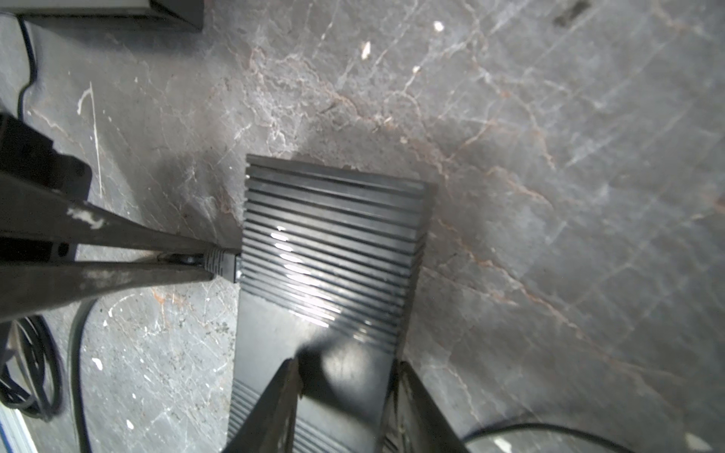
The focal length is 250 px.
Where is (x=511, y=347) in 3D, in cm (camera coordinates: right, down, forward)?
(6.1, 4.2, 9.3)

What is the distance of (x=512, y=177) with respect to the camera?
8.7cm

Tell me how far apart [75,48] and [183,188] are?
126 mm

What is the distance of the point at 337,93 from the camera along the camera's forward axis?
0.106 meters

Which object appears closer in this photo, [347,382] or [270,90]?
[347,382]

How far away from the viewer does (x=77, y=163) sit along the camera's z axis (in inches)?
5.50

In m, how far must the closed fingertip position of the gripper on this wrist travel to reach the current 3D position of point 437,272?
0.050

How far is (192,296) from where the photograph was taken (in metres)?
0.154

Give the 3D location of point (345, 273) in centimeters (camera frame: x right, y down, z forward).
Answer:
(-0.1, 1.4, 8.0)

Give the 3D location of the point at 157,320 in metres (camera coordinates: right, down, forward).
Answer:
(-0.126, 0.058, 0.169)

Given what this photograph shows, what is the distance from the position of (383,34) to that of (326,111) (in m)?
0.034

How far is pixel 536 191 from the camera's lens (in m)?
0.085

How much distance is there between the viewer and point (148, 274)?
11.0 cm

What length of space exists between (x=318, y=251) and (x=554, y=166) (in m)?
0.081

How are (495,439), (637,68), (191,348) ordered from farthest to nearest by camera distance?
(191,348), (495,439), (637,68)

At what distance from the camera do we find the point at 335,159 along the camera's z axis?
11.0 centimetres

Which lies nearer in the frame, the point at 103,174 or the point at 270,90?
the point at 270,90

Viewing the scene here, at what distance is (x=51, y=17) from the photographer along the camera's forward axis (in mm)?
164

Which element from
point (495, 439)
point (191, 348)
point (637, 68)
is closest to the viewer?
point (637, 68)

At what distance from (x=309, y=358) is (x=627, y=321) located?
0.103 meters

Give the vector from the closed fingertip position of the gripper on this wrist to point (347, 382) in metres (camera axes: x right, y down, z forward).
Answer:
(0.001, -0.002, -0.010)

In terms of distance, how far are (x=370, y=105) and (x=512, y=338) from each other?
0.099m

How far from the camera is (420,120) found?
0.314 ft

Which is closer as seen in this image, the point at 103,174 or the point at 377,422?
the point at 377,422

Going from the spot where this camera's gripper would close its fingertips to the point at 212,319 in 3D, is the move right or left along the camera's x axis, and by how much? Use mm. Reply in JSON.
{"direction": "left", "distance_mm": 78}

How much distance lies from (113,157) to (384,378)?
0.204m

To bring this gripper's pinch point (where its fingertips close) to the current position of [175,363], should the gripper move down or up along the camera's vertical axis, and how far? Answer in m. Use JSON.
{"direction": "down", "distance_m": 0.034}
